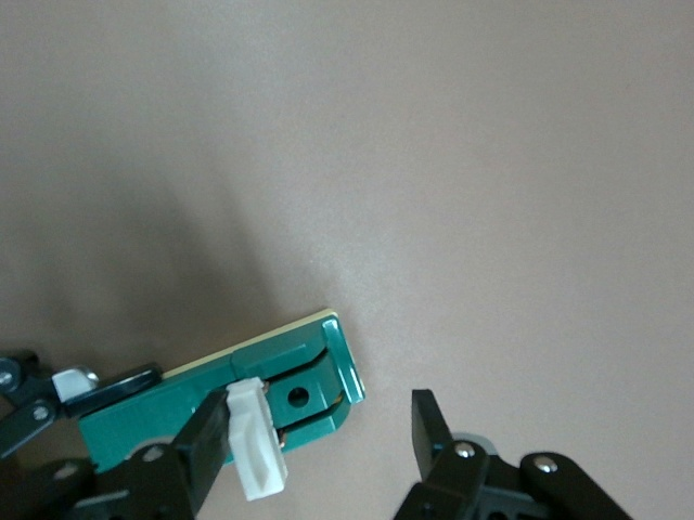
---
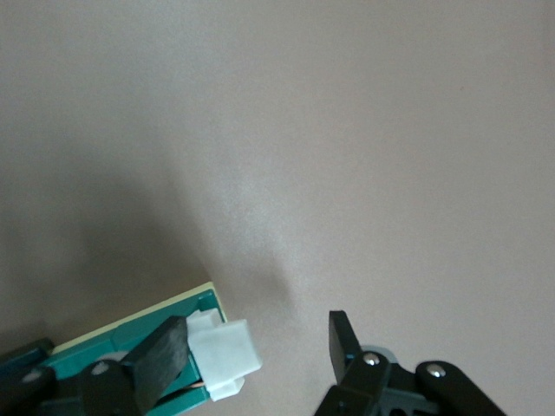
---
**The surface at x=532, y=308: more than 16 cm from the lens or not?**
yes

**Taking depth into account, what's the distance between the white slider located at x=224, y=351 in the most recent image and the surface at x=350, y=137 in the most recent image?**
around 15.5 cm

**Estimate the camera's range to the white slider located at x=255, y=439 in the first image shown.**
around 14.3 cm

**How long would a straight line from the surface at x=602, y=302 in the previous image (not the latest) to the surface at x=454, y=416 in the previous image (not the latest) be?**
around 11.6 cm

